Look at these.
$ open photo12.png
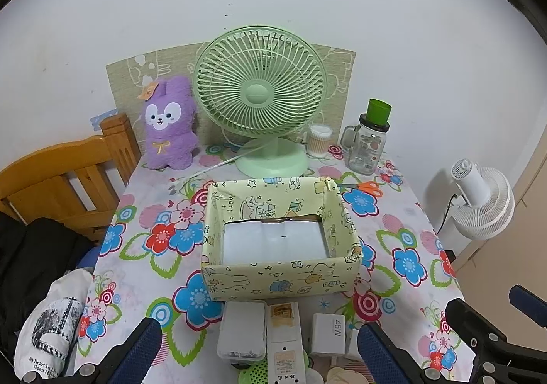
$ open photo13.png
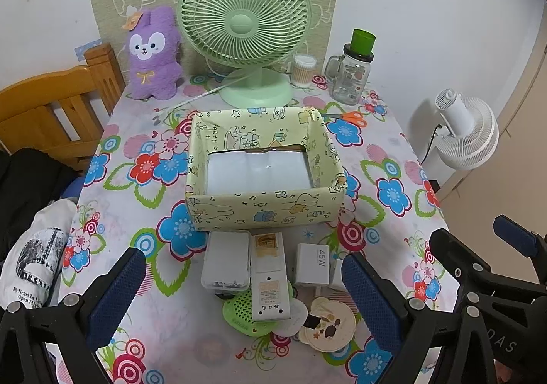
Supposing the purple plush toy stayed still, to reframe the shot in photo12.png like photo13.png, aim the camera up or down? down
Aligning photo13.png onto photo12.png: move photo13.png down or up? down
